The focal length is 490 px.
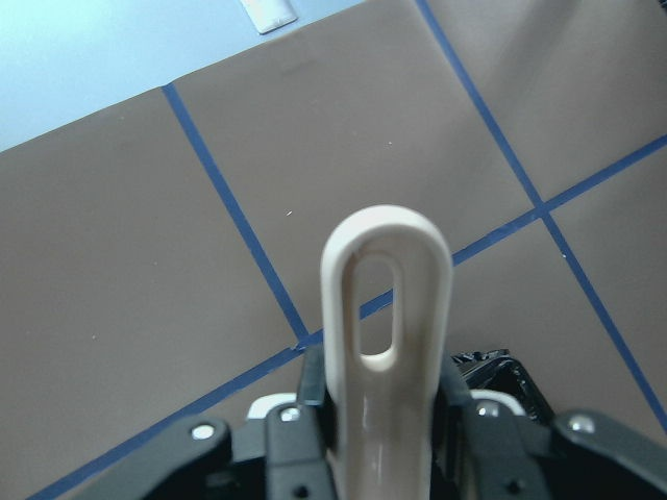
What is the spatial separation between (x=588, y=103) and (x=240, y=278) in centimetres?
35.6

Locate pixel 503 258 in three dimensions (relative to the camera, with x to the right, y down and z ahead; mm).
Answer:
(138, 9, 416)

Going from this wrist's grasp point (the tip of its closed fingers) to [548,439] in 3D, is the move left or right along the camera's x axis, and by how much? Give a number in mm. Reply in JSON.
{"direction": "right", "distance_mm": 33}

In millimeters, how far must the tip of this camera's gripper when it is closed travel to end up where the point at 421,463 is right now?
32

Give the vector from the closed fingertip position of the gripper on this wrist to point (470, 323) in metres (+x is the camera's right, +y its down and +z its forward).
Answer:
(0.094, 0.023, 0.242)

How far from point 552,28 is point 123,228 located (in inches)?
16.70

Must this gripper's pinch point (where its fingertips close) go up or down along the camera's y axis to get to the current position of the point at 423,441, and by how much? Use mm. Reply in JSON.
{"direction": "down", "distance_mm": 19}

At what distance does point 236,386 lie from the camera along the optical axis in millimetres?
364

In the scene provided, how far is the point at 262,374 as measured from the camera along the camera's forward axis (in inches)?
14.51

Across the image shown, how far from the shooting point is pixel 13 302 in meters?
0.349

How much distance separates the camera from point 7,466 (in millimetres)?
332

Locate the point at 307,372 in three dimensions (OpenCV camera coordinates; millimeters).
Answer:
(-9, 34, 134)

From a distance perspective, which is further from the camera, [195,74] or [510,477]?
[195,74]

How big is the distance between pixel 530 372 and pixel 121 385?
1.050ft

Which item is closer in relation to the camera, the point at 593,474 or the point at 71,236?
the point at 593,474

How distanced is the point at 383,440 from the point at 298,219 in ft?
0.856

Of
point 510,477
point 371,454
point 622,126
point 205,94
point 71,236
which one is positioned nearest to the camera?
point 510,477

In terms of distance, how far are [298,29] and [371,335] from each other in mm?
268

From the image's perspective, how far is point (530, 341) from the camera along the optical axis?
407 mm

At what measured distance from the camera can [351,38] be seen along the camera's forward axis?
0.426 m

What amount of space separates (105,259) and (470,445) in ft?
1.100

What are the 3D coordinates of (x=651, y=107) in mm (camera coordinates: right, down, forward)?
(297, -135, 465)

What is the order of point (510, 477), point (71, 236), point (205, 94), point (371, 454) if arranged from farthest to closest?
point (205, 94) → point (71, 236) → point (371, 454) → point (510, 477)

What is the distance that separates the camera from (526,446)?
0.092 m

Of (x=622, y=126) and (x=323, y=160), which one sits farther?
(x=622, y=126)

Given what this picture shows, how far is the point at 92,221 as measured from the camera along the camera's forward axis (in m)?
0.367

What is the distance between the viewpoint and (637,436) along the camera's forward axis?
0.321 feet
